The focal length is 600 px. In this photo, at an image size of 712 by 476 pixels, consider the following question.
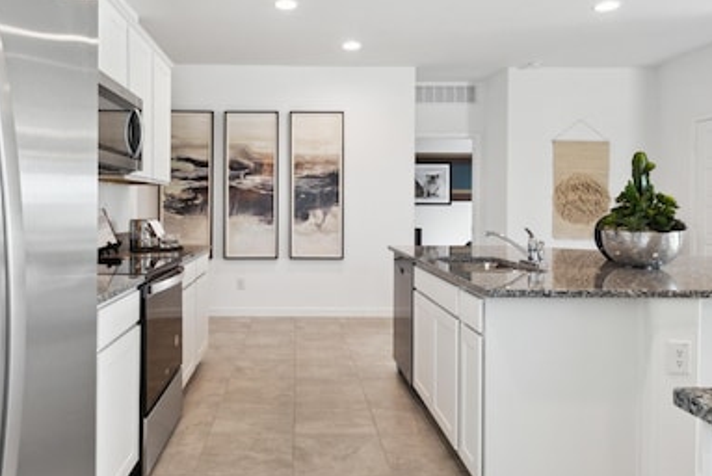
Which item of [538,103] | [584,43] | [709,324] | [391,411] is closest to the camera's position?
[709,324]

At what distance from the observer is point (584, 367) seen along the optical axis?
8.04ft

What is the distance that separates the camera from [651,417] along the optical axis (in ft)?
7.91

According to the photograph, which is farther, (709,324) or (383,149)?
(383,149)

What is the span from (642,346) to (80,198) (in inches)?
84.0

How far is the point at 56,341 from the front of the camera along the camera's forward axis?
101 centimetres

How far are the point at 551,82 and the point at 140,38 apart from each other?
480cm

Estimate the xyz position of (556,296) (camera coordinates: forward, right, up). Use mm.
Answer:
(2270, 710, -206)

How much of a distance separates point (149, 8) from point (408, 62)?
2.84 meters

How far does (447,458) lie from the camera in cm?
297

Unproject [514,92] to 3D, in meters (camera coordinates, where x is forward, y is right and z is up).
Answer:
(6.82, 1.72, 1.62)

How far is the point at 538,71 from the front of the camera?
22.6ft

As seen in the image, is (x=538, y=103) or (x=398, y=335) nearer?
(x=398, y=335)

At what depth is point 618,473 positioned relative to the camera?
2.47m

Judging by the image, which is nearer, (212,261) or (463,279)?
(463,279)

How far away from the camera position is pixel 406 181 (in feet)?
21.4

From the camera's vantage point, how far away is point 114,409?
214 cm

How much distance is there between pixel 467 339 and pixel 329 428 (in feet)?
3.61

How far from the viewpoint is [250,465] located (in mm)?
2788

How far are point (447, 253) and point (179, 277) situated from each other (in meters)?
1.67

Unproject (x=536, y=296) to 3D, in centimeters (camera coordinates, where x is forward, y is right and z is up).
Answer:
(228, 64, -21)

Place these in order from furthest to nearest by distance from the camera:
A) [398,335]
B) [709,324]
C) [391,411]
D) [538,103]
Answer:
[538,103], [398,335], [391,411], [709,324]

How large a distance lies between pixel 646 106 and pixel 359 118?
128 inches
